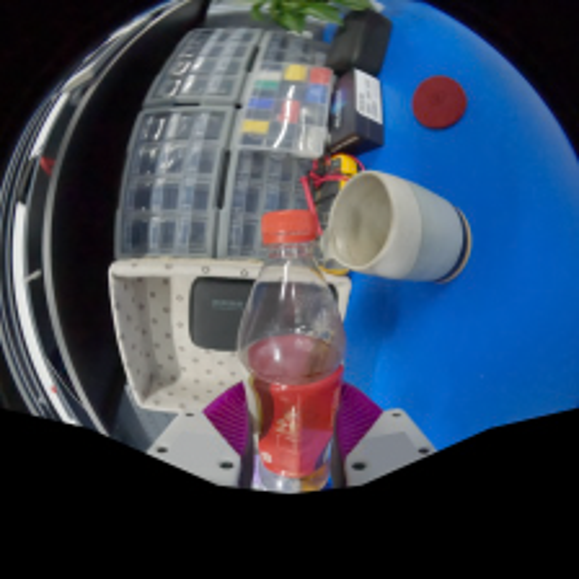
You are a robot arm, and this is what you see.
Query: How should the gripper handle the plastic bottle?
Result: Hold it firmly enough not to slip, but gently enough not to crush the thin plastic.
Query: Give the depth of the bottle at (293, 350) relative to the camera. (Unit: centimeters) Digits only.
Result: 9
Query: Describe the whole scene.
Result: A gripper with purple fingers is at a bottle with a red cap and some dark drink inside, in front of a bright blue surface. A pale mug and a round red disc are on the blue surface, and a light spotted bin holds a dark case. Behind the bin are clear-drawer organizers, with some green leaves at the top.
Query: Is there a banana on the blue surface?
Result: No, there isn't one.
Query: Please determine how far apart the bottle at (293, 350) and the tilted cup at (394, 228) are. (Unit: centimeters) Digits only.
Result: 9
